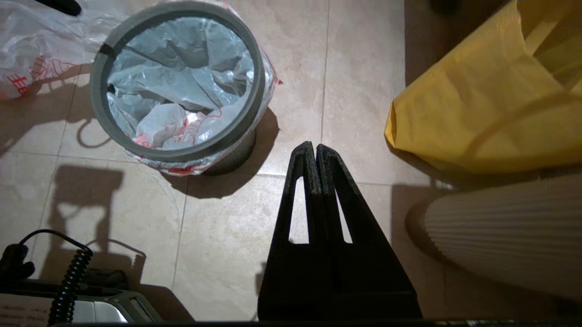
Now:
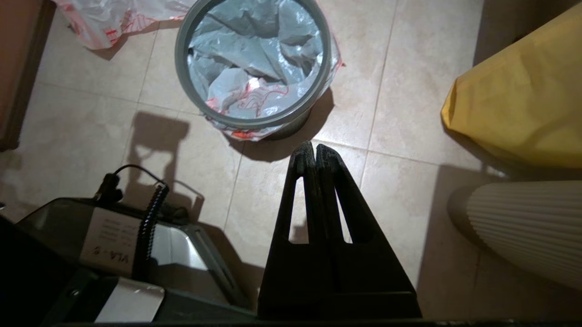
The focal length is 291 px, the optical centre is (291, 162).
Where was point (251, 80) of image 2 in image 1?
[189, 116]
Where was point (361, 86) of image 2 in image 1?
[304, 115]
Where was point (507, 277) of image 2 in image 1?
[474, 289]
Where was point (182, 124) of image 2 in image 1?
[114, 174]
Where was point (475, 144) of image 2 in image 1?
[421, 160]
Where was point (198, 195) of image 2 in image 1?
[138, 253]
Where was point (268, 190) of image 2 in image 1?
[219, 236]
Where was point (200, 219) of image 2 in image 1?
[142, 281]
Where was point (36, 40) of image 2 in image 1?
out of view
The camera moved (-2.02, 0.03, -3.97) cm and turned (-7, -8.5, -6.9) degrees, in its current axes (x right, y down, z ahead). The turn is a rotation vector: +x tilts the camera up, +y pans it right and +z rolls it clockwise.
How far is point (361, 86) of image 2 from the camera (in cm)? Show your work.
Same point in image 1: (304, 115)
Lens distortion: small
With the camera's turn undone = (304, 115) rotated by (7, 8.5, 6.9) degrees = (357, 81)
Shift in y = 81 - 86 = -5 px, too small to triangulate
Depth ≈ 73.1 cm
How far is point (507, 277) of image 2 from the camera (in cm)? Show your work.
Same point in image 1: (474, 289)
Lens distortion: too large to triangulate
Depth ≈ 67.2 cm
